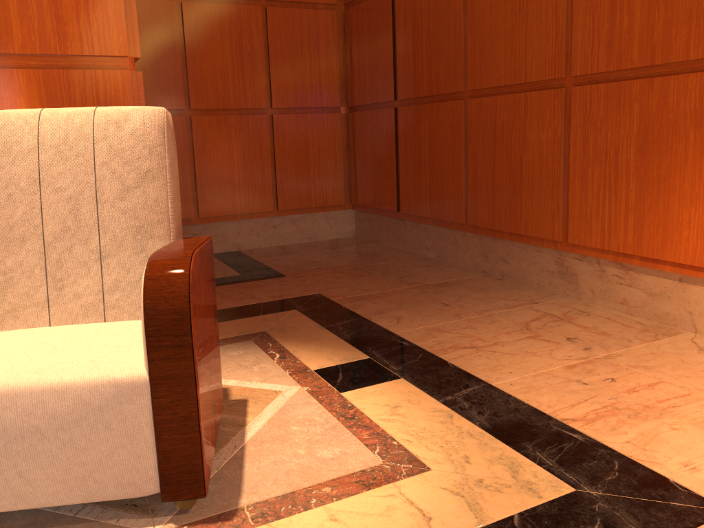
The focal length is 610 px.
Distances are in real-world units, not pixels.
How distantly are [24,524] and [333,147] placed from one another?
390cm

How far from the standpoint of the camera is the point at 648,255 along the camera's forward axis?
2.61 metres

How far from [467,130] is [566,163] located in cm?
78

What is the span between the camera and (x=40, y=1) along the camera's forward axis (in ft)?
6.77

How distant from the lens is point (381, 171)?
462 cm

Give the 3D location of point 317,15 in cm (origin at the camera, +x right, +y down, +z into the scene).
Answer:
(-27, -176, 479)

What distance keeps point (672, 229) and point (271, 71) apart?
10.4ft

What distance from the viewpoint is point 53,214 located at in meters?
1.67

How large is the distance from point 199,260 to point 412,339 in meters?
1.29

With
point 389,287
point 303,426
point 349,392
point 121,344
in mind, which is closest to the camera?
point 121,344

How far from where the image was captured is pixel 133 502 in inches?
58.0

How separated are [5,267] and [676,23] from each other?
251 cm

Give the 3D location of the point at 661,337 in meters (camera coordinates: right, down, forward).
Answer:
(1.25, 0.40, 2.47)

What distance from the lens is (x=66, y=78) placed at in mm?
2129

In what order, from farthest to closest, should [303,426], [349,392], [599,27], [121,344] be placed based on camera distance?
[599,27], [349,392], [303,426], [121,344]

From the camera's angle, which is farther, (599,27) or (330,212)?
(330,212)

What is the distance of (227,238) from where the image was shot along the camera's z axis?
15.6 ft

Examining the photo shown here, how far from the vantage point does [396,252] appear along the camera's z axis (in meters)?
4.47

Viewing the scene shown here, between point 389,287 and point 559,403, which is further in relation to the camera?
point 389,287

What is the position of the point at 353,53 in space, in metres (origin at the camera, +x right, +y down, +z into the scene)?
(0.01, -1.47, 4.81)

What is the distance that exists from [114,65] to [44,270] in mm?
898

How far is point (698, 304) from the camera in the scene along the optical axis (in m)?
2.49

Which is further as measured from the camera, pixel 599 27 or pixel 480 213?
pixel 480 213
